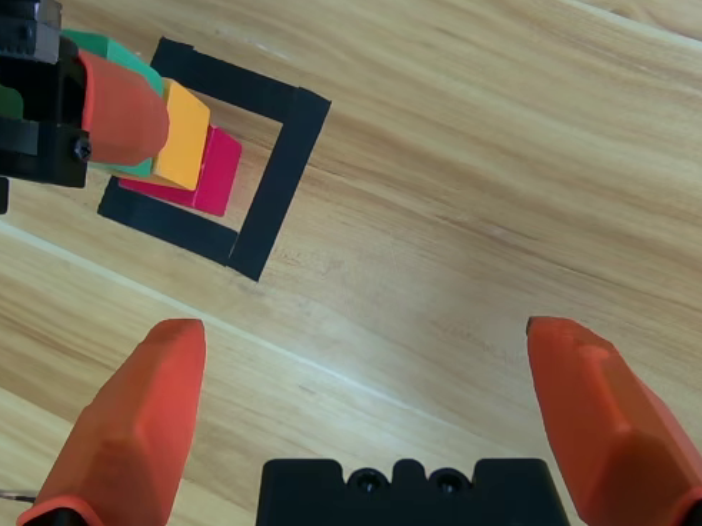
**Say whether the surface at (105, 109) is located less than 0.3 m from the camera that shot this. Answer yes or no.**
Yes

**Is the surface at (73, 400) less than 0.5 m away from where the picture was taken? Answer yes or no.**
Yes

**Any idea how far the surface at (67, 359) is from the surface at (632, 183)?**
Approximately 0.317 m

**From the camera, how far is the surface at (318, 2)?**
Approximately 0.301 m

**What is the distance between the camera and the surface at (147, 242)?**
Approximately 0.311 m

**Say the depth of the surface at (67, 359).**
Approximately 0.316 m

